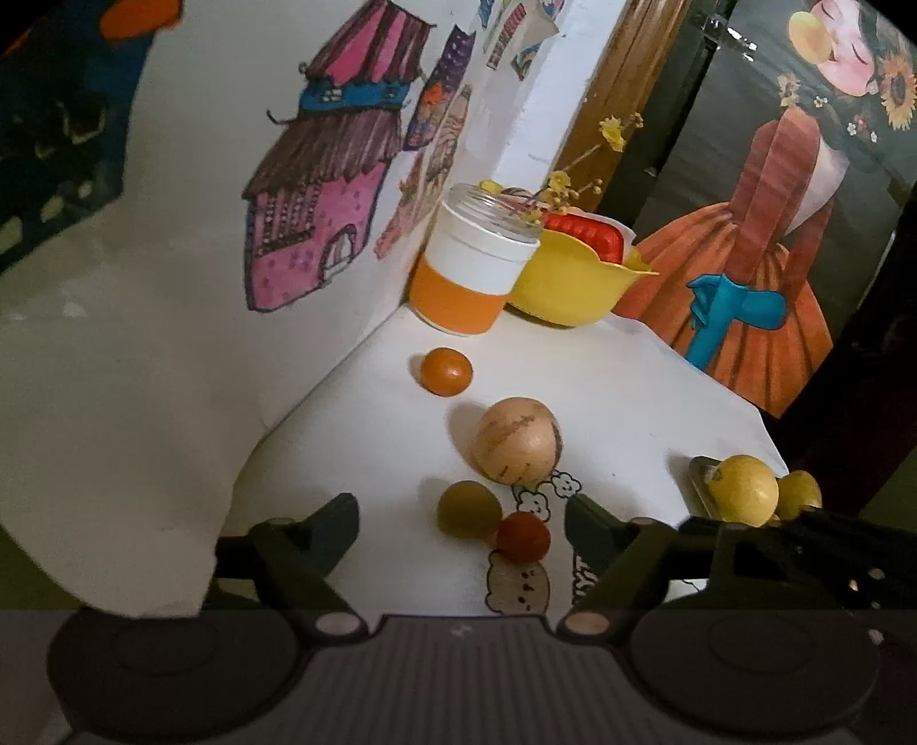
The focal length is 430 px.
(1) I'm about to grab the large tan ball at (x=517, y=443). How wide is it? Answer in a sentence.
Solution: It's about 0.046 m across.
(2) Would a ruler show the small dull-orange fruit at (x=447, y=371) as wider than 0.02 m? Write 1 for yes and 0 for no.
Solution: 1
